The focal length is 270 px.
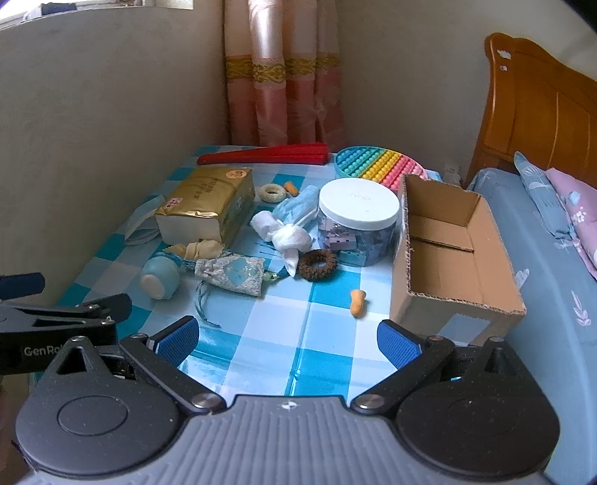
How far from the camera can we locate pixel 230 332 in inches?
10.70

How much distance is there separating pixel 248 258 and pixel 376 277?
0.155 metres

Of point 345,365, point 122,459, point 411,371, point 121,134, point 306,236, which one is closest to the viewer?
point 122,459

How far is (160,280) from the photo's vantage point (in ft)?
0.896

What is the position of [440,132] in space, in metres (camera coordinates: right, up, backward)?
(0.692, 0.567, -1.054)

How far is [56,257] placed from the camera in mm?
284

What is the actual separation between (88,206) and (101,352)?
14.45 inches

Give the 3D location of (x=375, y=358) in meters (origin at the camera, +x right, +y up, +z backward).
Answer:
(0.084, -0.100, -0.248)

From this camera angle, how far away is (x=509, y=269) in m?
0.236

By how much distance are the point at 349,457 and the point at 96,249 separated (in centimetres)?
45.6

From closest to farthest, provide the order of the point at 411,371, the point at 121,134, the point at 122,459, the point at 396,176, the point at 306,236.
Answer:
the point at 122,459
the point at 411,371
the point at 306,236
the point at 121,134
the point at 396,176

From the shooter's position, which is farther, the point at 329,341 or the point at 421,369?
the point at 329,341

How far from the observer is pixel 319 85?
767 mm

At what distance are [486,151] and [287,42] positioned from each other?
883mm

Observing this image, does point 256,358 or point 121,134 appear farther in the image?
point 121,134

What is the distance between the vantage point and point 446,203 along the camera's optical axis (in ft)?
1.233

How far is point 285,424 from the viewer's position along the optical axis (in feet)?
0.162

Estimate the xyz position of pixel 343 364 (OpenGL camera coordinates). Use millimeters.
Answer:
(51, -103, -245)

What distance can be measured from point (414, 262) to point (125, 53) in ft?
1.795

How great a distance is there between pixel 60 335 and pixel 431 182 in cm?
43.9

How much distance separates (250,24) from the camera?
0.486 metres

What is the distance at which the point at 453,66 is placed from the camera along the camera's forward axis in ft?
2.709
